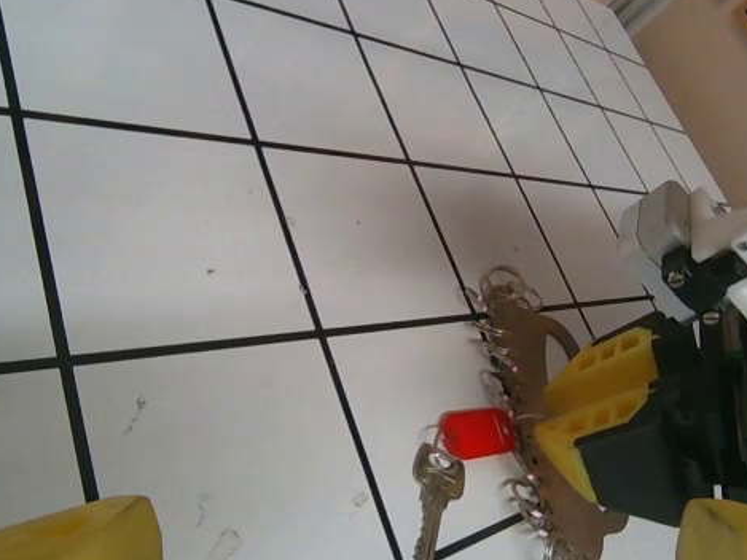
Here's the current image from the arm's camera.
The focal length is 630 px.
1. Would you need to slide right to line up with the small red-headed key? (Y/N)
Y
2. How much reach is still needed along the approach axis to get level with the small red-headed key (inches)?
6.6
